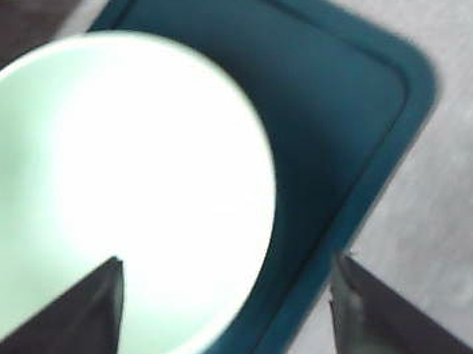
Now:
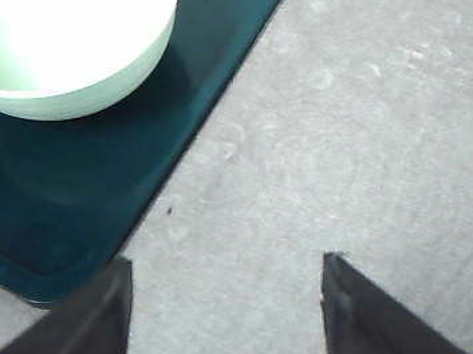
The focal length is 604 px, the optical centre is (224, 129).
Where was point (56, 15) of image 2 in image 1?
[108, 166]
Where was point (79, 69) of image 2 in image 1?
[137, 243]
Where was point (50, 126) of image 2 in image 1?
hidden
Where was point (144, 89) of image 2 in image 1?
hidden
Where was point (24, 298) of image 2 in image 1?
out of view
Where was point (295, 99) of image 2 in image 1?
hidden
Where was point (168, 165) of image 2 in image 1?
out of view
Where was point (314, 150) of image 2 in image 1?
out of view
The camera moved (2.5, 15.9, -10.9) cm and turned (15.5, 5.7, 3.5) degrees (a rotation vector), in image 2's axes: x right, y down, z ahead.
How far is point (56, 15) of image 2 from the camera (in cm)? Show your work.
In image 1: (108, 166)
Lens distortion: small
Corrected for the turn = (108, 166) rotated by (-15.5, -5.7, -3.5) degrees = (43, 350)
Shift in y = 350 - 15 = 335 px
Pixels from centre = 350 - 129 = 221 px
Depth = (focal length * move down - pixels from centre * move ahead) / shift = (604 * 15.9 - 221 * (-10.9)) / 335 = (9603.6 - (-2408.9)) / 335 = 12012.5 / 335 = 35.9 cm
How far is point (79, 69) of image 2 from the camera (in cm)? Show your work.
In image 1: (137, 243)
Lens distortion: small
Corrected for the turn = (137, 243) rotated by (-15.5, -5.7, -3.5) degrees = (76, 438)
Shift in y = 438 - 69 = 369 px
Pixels from centre = 438 - 129 = 309 px
Depth = (focal length * move down - pixels from centre * move ahead) / shift = (604 * 15.9 - 309 * (-10.9)) / 369 = (9603.6 - (-3368.1)) / 369 = 12971.7 / 369 = 35.2 cm
